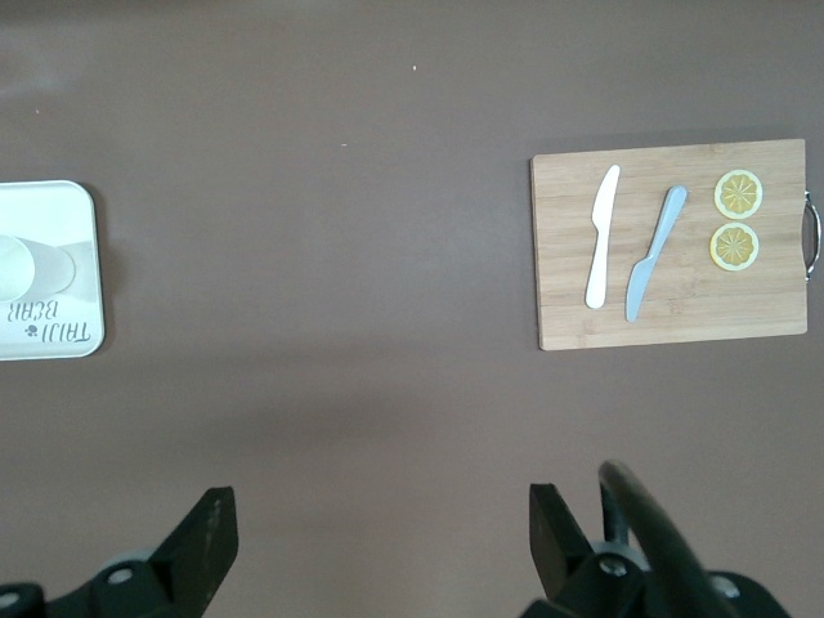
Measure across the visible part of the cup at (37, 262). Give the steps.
Physical size ≈ 6.6 cm
Opposite edges: (37, 242), (37, 299)
Size in pixels = 299 - 242 = 57 px
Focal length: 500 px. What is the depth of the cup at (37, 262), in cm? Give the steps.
Depth = focal length × physical size / size in pixels = 500 × 6.6 / 57 = 57.9 cm
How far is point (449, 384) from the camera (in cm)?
63.0
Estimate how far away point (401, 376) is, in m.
0.630
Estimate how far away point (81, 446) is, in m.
0.641
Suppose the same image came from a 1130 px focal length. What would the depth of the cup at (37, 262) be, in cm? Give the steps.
Depth = focal length × physical size / size in pixels = 1130 × 6.6 / 57 = 130.8 cm
